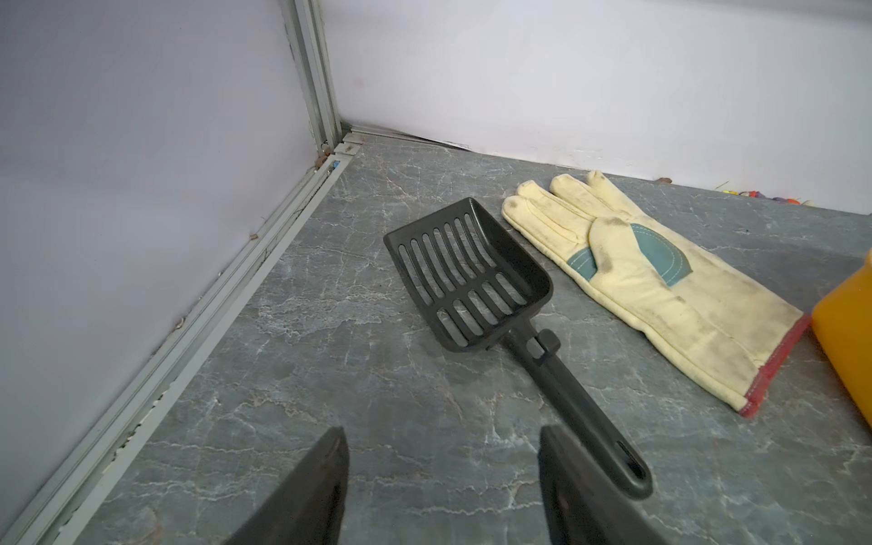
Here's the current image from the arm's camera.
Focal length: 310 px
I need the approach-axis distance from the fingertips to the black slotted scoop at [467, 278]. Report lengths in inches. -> About 6.7 inches, forward only.
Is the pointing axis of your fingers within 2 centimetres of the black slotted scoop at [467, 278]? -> No.
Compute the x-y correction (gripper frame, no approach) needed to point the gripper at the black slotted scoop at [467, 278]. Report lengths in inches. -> Go 0.9 inches right and 1.5 inches down.
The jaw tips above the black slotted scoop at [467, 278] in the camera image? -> No.
